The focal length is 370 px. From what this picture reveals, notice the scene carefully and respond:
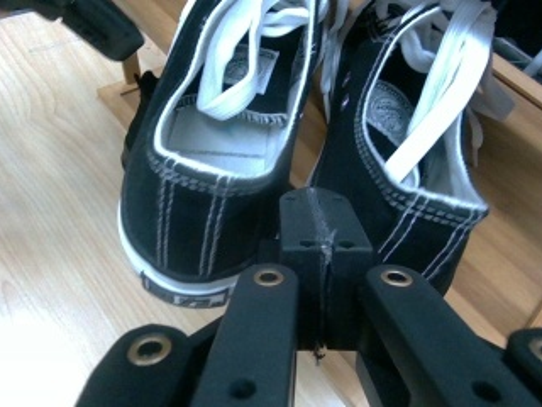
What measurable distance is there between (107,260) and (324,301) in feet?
1.045

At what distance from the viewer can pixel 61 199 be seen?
0.378 metres

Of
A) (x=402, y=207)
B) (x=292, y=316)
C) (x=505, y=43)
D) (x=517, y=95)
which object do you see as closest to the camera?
(x=292, y=316)

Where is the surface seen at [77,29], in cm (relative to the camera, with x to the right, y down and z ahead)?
(-11.1, -10.0, 21.0)

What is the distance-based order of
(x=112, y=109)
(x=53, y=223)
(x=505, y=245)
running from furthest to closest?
(x=112, y=109) > (x=53, y=223) > (x=505, y=245)

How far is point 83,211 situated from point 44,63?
23.5cm

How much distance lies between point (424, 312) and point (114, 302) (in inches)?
12.83

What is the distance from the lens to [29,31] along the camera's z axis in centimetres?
50.1

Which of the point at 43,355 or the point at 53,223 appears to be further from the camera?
the point at 53,223

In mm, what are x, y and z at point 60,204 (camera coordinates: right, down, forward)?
(-215, 1, 375)

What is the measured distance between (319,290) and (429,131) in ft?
0.280

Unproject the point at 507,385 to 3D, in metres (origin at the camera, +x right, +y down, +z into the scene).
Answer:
(0.032, 0.024, 0.049)

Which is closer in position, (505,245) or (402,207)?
(402,207)

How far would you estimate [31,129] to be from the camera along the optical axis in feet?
1.370

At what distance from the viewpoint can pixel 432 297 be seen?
0.223 feet

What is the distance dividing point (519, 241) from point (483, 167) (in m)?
0.054

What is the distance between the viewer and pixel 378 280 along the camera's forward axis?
0.074 meters

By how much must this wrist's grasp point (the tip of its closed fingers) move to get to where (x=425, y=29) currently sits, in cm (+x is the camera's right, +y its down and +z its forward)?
(5.8, -8.2, 4.6)

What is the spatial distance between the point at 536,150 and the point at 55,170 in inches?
17.32

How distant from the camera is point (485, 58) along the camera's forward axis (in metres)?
0.139

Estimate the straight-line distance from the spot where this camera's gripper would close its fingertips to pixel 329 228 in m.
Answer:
0.022

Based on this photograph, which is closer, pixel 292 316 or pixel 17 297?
pixel 292 316

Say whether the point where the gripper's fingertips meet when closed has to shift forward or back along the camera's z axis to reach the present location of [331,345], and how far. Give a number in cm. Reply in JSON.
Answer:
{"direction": "back", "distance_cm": 2.7}

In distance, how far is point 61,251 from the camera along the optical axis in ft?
1.147

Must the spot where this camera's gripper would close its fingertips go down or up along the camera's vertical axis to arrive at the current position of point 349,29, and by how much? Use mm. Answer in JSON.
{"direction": "up", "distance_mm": 104}

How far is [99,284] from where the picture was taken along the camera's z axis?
0.340 meters

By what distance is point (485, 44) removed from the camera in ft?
0.459
